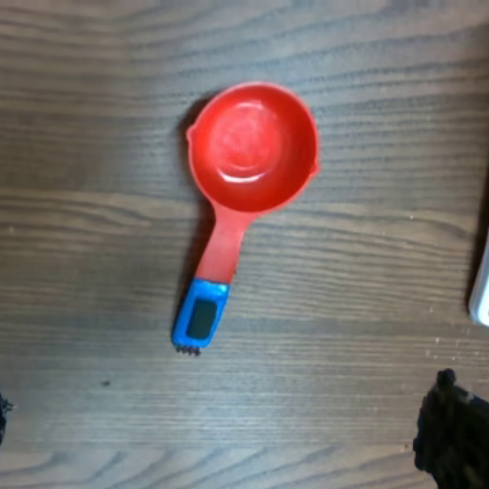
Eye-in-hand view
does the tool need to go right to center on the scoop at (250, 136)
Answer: yes
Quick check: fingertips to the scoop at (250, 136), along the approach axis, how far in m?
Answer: 0.166 m
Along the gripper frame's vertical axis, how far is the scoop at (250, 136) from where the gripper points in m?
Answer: up 0.021 m
